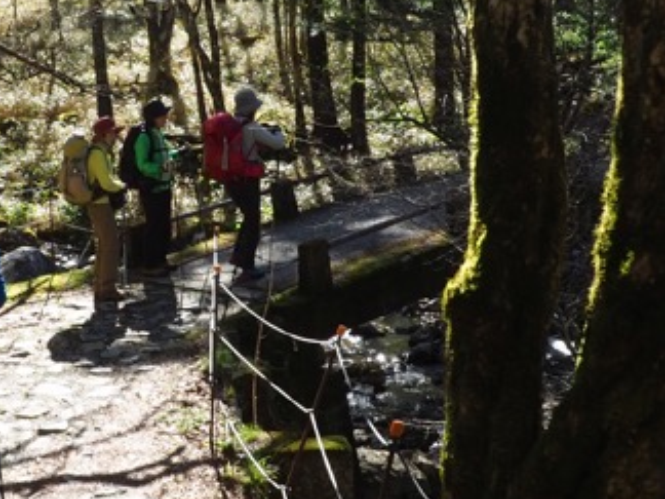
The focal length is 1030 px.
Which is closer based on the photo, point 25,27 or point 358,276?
point 358,276

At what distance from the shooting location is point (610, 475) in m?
2.91

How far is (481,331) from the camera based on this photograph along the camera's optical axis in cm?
345

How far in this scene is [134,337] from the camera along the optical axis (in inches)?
397

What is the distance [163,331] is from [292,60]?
48.1 ft

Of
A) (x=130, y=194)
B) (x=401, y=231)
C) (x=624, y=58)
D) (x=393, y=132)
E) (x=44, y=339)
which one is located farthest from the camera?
(x=393, y=132)

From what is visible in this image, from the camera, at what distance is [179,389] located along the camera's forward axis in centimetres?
859

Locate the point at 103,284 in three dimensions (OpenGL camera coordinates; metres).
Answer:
(-2.46, -0.38, -10.88)

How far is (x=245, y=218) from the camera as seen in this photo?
1090cm

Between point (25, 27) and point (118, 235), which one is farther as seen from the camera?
point (25, 27)

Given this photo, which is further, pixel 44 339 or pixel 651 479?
pixel 44 339

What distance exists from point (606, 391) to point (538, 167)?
0.79m

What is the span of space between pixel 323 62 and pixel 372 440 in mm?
10505

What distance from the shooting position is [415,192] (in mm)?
16367

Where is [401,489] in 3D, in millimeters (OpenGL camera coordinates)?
(582, -2167, -9738)

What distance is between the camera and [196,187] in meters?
18.6

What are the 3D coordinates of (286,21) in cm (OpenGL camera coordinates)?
(-122, 593, -2663)

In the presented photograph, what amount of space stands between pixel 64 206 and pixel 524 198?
13954 mm

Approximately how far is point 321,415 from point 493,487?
509 cm

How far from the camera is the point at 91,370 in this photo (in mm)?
9177

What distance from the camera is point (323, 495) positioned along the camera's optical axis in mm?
6755

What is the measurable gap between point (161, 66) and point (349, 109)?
4228mm

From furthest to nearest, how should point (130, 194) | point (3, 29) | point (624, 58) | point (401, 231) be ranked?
point (3, 29)
point (130, 194)
point (401, 231)
point (624, 58)
